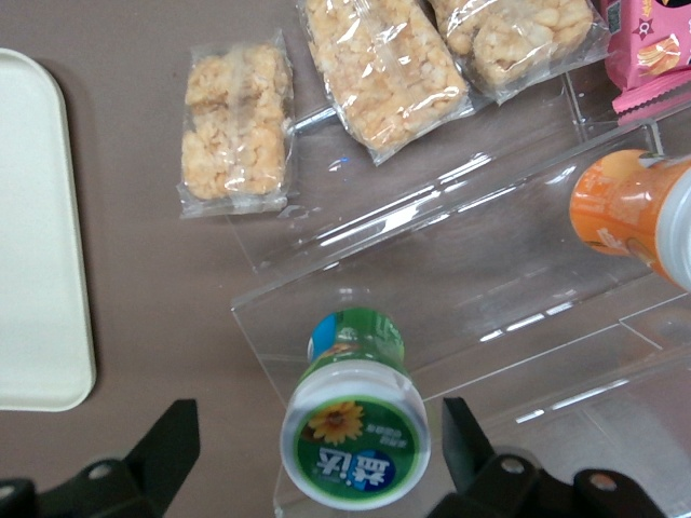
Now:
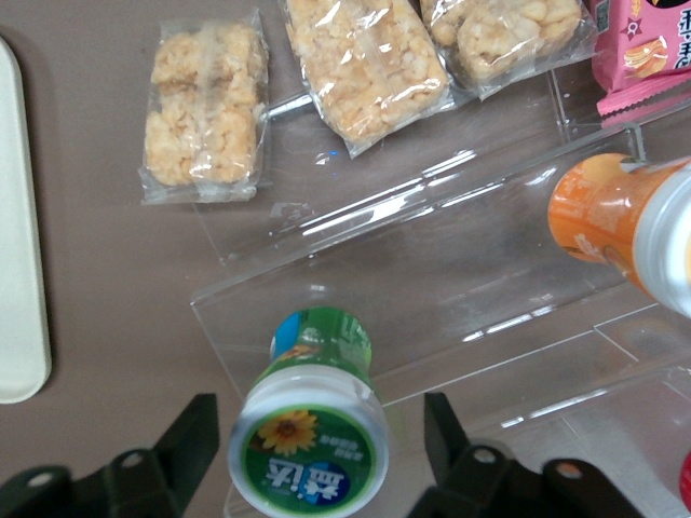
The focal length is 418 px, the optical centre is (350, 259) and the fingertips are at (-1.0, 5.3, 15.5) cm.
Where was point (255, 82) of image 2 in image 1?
[282, 98]
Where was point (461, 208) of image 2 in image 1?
[485, 209]
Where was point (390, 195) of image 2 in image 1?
[413, 200]
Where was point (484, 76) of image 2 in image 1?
[500, 81]
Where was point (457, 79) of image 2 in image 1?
[474, 85]
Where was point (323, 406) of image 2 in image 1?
[368, 397]
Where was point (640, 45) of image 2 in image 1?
[653, 44]
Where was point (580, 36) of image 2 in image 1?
[592, 38]
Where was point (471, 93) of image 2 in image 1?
[488, 98]
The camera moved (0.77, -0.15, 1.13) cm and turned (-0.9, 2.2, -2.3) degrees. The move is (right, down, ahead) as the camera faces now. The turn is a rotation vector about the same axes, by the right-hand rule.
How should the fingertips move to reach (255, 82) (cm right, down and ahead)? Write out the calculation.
Match in image 1: (282, 98)
Lens distortion: small
With the camera's turn undone = (282, 98) rotated by (0.9, -2.2, 2.3) degrees = (272, 86)
Parallax in x = 272 - 255 = 17 px
Pixels from centre = 272 - 350 = -78 px
Depth = (focal length · move right - pixels from centre · move ahead) / parallax = (418 · 0.77 - (-78) · 1.13) / 17 = (321.86 - (-88.14)) / 17 = 410 / 17 = 24.1 cm
Right of the camera = (x - centre x) · depth / focal length = (255 - 350) · 24.1 / 418 = -5.5 cm
Down from the camera = (y - centre y) · depth / focal length = (82 - 259) · 24.1 / 418 = -10.2 cm
From the fingertips = (right, down, depth) - fingertips = (-5.5, -10.2, 24.1) - (-1.0, 5.3, 15.5) = (-4.5, -15.5, 8.6) cm
Between the fingers? no
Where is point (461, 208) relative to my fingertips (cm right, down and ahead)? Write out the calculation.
Match in image 1: (485, 209)
Lens distortion: small
With the camera's turn undone = (485, 209) rotated by (0.9, -2.2, 2.3) degrees = (470, 208)
Parallax in x = 470 - 461 = 9 px, too small to triangulate
Estimated depth ≈ 28.0 cm
Right of the camera = (x - centre x) · depth / focal length = (461 - 350) · 28.0 / 418 = 7.4 cm
Down from the camera = (y - centre y) · depth / focal length = (208 - 259) · 28.0 / 418 = -3.4 cm
From the fingertips = (right, down, depth) - fingertips = (7.4, -3.4, 28.0) - (-1.0, 5.3, 15.5) = (8.4, -8.7, 12.5) cm
Between the fingers? no
